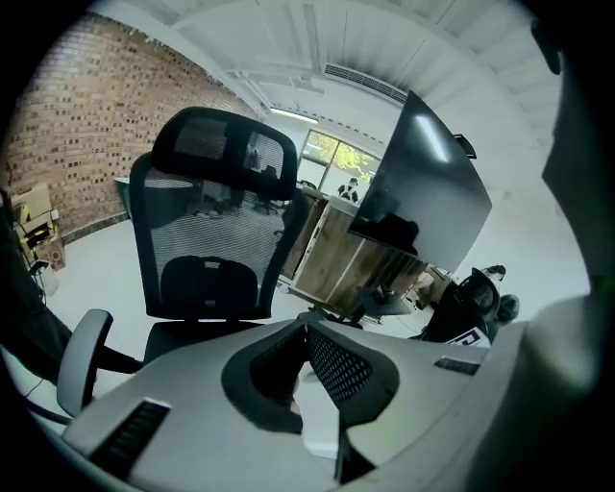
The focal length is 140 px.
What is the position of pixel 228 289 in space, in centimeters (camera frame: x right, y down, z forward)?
(-25.7, 14.6, 42.0)

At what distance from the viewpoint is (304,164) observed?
315.8cm

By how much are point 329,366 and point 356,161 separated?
11.881 ft

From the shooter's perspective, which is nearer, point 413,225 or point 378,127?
point 413,225

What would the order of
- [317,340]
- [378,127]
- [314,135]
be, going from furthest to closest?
[314,135] > [378,127] > [317,340]

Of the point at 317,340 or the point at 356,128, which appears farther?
the point at 356,128

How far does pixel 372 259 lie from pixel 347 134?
295.6 cm

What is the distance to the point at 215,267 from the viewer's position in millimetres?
380

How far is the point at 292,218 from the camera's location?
17.71 inches

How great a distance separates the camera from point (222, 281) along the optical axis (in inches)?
15.86

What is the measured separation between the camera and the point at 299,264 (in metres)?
1.38

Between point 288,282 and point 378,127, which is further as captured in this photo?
point 378,127

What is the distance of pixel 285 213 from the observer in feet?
1.42

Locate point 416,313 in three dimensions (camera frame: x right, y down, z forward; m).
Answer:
(2.026, 1.304, 2.191)

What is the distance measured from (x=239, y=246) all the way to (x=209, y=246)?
0.09 m

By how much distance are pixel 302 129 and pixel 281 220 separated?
3.57 metres

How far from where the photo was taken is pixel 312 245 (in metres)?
1.31

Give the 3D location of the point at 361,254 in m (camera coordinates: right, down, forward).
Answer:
(0.496, 0.092, 1.294)

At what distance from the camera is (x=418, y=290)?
98.90 inches

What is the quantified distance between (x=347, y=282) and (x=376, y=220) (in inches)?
31.48

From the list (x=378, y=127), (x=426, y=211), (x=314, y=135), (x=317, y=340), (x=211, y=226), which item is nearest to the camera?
(x=317, y=340)

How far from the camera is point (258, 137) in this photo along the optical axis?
30.3 centimetres

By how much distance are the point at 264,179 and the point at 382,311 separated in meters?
1.08
